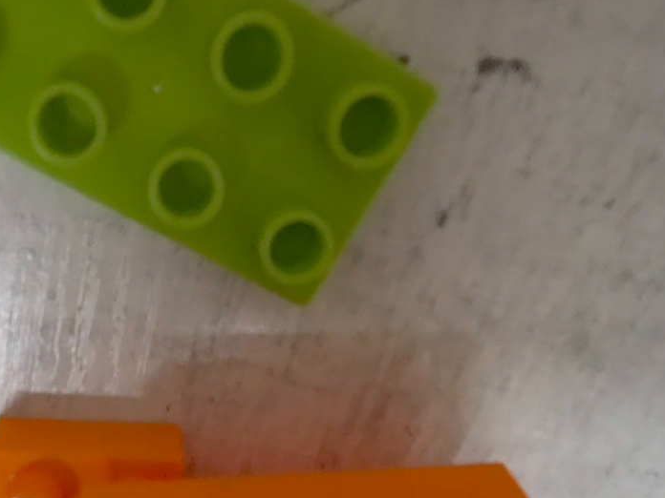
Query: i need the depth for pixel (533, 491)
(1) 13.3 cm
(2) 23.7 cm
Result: (1)
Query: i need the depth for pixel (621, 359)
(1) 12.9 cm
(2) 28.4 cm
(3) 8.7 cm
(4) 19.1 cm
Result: (1)
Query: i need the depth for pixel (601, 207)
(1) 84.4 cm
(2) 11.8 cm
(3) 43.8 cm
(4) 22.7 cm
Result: (2)
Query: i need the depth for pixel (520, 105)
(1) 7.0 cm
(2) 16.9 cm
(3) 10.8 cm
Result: (3)
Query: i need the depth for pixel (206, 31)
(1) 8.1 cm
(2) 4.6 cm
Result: (1)
